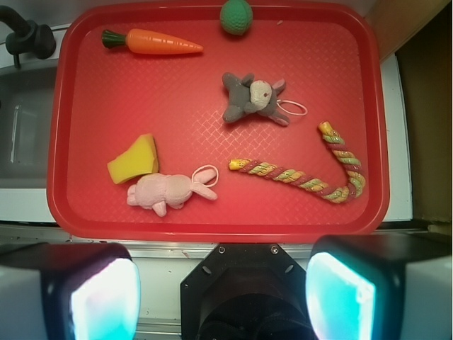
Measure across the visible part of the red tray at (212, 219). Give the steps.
True size ≈ 42.0 cm
Edge pixels: (53, 119), (383, 122)
Size in pixels = √((383 - 53)² + (122 - 119)²) = 330 px
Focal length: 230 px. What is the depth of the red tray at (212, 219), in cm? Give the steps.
Depth = focal length × true size / size in pixels = 230 × 42.0 / 330 = 29.3 cm
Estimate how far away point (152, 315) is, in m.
0.282
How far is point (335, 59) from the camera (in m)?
0.297
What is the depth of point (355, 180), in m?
0.269
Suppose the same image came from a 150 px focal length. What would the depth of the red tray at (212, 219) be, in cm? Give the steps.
Depth = focal length × true size / size in pixels = 150 × 42.0 / 330 = 19.1 cm
